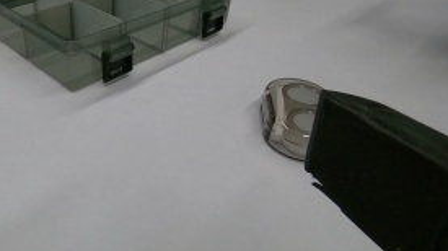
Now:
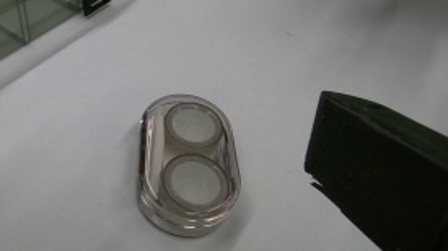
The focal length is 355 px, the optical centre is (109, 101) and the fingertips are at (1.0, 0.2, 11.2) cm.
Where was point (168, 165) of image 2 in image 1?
[290, 114]
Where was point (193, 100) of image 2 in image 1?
[299, 82]
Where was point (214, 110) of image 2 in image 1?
[317, 88]
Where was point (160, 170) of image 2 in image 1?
[285, 116]
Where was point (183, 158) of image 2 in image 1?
[300, 111]
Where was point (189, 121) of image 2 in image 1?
[300, 93]
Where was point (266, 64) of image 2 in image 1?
[352, 75]
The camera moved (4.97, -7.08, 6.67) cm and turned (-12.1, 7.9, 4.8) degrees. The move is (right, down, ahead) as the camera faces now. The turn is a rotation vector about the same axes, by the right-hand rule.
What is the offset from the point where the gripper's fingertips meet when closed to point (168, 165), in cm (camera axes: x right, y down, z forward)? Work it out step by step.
In image 1: (290, 114)
Lens distortion: small
With the camera's turn undone = (290, 114) rotated by (12.1, -7.9, -4.8) degrees = (232, 27)
Shift in y = 27 - 165 = -138 px
Pixels from centre = 27 - 101 = -74 px
Depth = (focal length × move down - pixels from centre × move ahead) / shift = (355 × (-7.08) - (-74) × 6.67) / (-138) = (-2513.4 - (-493.58)) / (-138) = -2019.82 / (-138) = 14.6 cm
Right of the camera = (x - centre x) × depth / focal length = (168 - 109) × 14.6 / 355 = 2.4 cm
Down from the camera = (y - centre y) × depth / focal length = (165 - 101) × 14.6 / 355 = 2.6 cm
Offset = (right, down, depth) - fingertips = (2.4, 2.6, 14.6) - (1.0, 0.2, 11.2) = (1.4, 2.4, 3.4) cm
Between the fingers? no
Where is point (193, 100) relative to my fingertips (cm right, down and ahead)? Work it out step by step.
In image 1: (299, 82)
Lens distortion: small
With the camera's turn undone = (299, 82) rotated by (12.1, -7.9, -4.8) degrees = (240, -5)
Shift in y = -5 - 100 = -105 px
Pixels from centre = -5 - 101 = -106 px
Depth = (focal length × move down - pixels from centre × move ahead) / shift = (355 × (-7.08) - (-106) × 6.67) / (-105) = (-2513.4 - (-707.02)) / (-105) = -1806.38 / (-105) = 17.2 cm
Right of the camera = (x - centre x) × depth / focal length = (193 - 109) × 17.2 / 355 = 4.1 cm
Down from the camera = (y - centre y) × depth / focal length = (100 - 101) × 17.2 / 355 = 0.0 cm
Offset = (right, down, depth) - fingertips = (4.1, 0.0, 17.2) - (1.0, 0.2, 11.2) = (3.1, -0.2, 6.0) cm
Between the fingers? no
